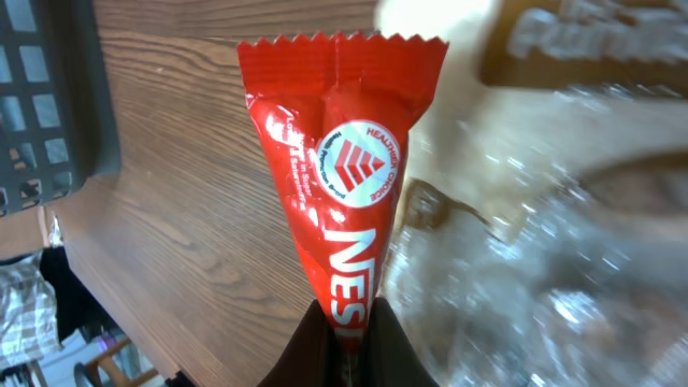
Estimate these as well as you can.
**Question:** So which is further, pixel 517,66 or pixel 139,27?
**Answer:** pixel 139,27

**Question:** So how far away from us is pixel 315,27 in this picture? (in millimetres) Leave out the unit.
**Answer:** 161

**Question:** Tell me the distance from the viewpoint to pixel 514,103. (in millimetres) Leave out the unit.
**Answer:** 96

**Question:** what is distance of pixel 378,200 to the camera
(in millimetres) Leave out the unit.
**Answer:** 64

**Question:** Relative to the camera, is pixel 172,113 farther off than pixel 469,122?
**Answer:** Yep.

**Question:** If you stretched a string from pixel 469,122 straight to pixel 378,200, how long would it be? (in millimetres) Leave out the unit.
**Answer:** 59

